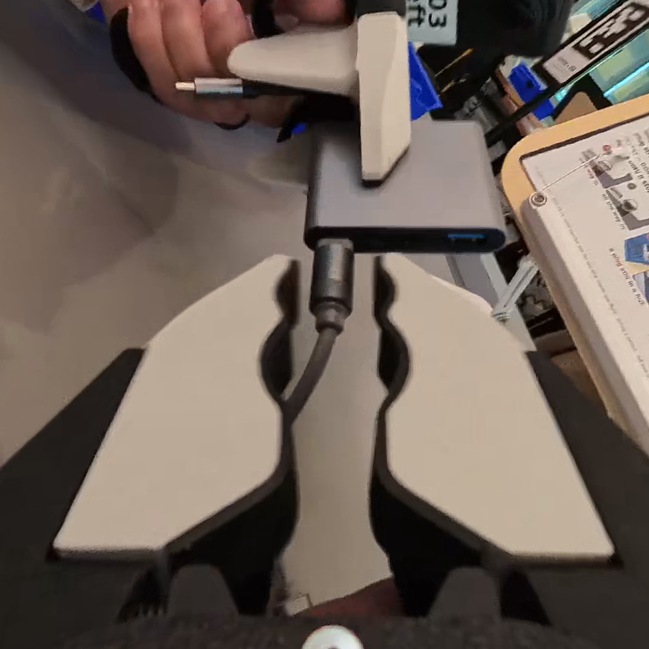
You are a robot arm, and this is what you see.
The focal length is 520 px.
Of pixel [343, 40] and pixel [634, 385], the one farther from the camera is pixel [634, 385].
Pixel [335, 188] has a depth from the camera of 155 millimeters.
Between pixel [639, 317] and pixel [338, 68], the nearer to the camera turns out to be pixel [338, 68].
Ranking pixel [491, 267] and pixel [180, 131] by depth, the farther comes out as pixel [491, 267].
